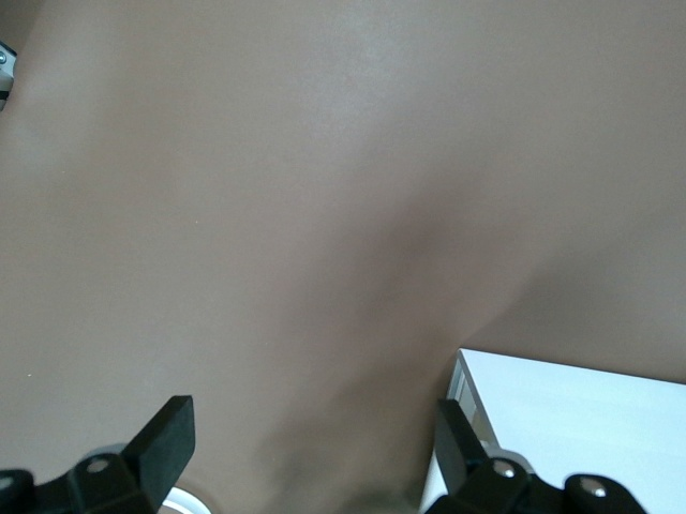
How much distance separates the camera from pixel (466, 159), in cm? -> 42.5cm
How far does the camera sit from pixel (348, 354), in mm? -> 504mm
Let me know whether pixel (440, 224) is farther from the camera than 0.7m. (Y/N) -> N
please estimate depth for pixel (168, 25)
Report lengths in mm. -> 403mm
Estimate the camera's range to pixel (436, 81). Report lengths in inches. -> 15.9in
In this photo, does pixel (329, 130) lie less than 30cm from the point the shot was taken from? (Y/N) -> N
